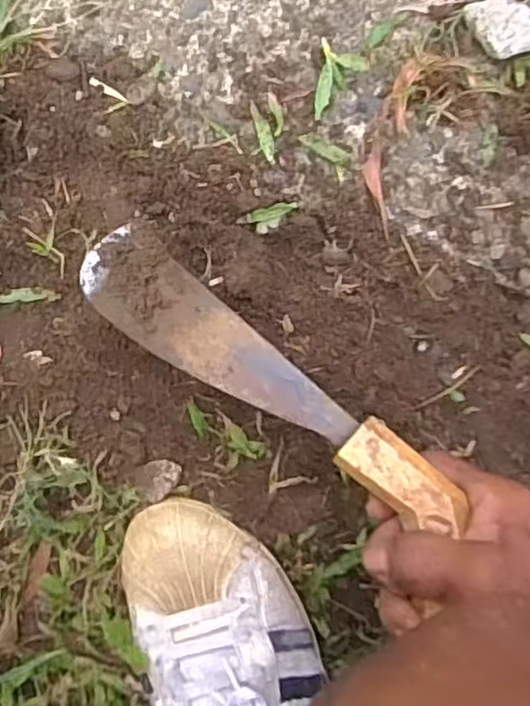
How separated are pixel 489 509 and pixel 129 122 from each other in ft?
1.04

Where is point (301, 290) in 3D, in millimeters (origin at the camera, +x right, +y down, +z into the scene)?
(24, -47, 476)

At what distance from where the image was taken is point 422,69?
17.35 inches

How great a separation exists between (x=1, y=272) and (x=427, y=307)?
0.30 m

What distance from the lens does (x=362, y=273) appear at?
47.5 centimetres

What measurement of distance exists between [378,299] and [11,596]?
0.32 meters

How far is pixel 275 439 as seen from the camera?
0.48 m

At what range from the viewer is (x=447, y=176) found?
1.535 feet

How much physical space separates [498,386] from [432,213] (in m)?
0.13

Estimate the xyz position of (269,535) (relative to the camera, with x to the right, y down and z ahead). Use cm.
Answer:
(0.1, 11.1, 47.2)

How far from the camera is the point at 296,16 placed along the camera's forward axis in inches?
17.55

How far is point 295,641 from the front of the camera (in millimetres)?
470

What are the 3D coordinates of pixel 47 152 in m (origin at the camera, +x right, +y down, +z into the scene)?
(-0.152, -0.141, 0.447)

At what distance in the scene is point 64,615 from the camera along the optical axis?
0.49m

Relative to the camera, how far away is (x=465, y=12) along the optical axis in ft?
1.45

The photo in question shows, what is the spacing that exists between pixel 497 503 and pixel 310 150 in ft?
0.80

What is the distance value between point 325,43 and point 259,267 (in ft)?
0.54

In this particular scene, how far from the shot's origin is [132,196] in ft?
1.52
